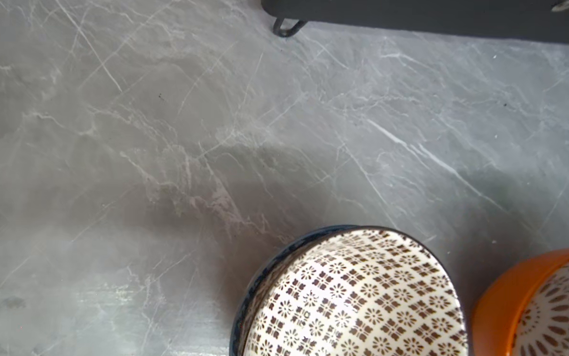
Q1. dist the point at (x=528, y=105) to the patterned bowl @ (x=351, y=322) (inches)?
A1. 8.0 inches.

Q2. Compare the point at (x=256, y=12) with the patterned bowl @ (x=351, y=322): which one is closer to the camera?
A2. The patterned bowl @ (x=351, y=322).

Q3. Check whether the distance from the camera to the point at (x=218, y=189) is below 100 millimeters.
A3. No.

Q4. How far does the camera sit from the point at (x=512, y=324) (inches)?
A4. 7.6 inches.

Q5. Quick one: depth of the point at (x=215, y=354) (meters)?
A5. 0.194 meters.

